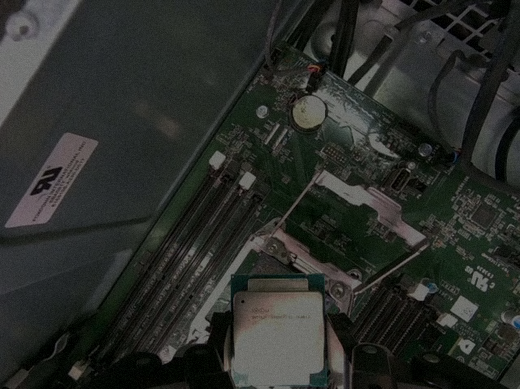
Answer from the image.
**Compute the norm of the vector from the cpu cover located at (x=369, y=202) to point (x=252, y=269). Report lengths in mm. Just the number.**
84

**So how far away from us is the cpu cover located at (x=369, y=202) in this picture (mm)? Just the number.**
146

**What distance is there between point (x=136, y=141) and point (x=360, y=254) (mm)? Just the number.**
142

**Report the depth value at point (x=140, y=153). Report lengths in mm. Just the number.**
127

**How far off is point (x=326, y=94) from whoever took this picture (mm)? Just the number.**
194

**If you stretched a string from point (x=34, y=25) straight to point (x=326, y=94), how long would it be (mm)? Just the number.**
168

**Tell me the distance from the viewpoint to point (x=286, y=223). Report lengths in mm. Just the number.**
196

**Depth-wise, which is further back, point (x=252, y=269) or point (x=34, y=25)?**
point (x=252, y=269)

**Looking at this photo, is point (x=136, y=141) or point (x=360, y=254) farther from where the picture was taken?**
point (x=360, y=254)

